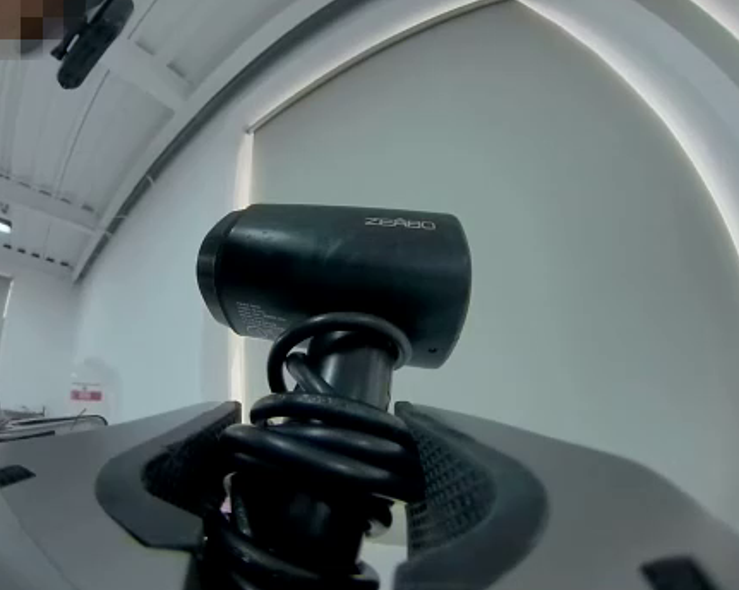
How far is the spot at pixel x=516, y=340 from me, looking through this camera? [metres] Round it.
about 0.59 metres
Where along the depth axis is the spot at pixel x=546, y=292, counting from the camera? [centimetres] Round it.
about 59 centimetres
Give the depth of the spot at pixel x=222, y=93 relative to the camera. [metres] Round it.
about 1.25 metres
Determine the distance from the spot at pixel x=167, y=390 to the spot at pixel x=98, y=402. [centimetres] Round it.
about 84 centimetres
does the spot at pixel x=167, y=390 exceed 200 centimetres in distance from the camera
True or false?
false
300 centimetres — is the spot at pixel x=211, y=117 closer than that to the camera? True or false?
true
